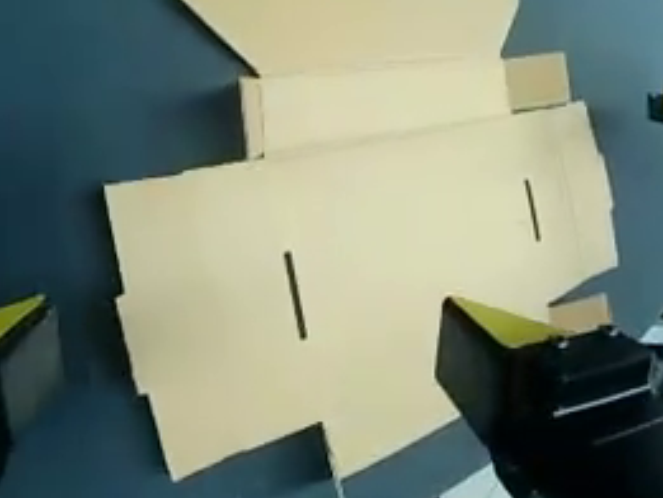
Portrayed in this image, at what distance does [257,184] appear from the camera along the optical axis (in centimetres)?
25.3

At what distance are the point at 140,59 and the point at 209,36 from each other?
3.8 centimetres

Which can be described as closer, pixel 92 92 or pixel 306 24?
pixel 92 92

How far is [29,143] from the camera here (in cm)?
19.6

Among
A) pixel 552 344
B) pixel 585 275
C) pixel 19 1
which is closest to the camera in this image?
pixel 552 344

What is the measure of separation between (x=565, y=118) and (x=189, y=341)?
12.73 inches

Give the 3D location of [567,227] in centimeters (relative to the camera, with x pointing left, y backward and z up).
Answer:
(-18.4, -39.0, 0.8)

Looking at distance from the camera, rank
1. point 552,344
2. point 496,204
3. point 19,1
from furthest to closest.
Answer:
point 496,204 → point 19,1 → point 552,344

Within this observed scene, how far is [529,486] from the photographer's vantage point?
87 mm

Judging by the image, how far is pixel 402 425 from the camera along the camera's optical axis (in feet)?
0.994

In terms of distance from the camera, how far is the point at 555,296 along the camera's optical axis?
1.244 feet

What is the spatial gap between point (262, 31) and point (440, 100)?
124 mm

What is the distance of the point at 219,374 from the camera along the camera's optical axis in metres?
0.243

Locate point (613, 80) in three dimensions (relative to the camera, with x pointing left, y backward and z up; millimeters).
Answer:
(-280, -452, 145)

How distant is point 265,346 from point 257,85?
12.8 cm

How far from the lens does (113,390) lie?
21.8cm

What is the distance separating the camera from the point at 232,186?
0.247 meters

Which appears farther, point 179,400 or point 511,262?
point 511,262

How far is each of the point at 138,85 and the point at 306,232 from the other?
108mm

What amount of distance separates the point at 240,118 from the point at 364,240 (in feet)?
0.304

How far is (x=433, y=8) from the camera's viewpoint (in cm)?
31.8

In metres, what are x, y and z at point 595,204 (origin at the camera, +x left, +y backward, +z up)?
(-0.215, -0.397, 0.025)

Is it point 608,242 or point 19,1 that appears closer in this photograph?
point 19,1
